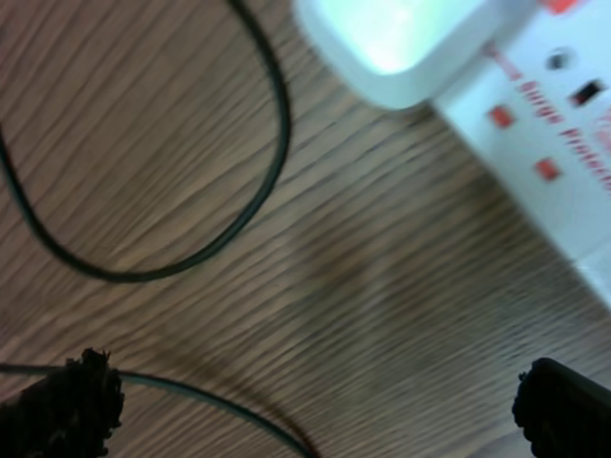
How far is point (446,32) from where the picture was taken? (in millimeters) 97 mm.
How far from the camera would you say point (406,185) is? (in millimeters) 165 mm.
I'd like the distance from the camera to point (551,294). (in millimeters) 156 mm.
Need depth of point (68,42) from the camera. (in millimeters) 199 mm.
Does point (597,318) lie beyond 70 mm of the camera? (yes/no) Yes.
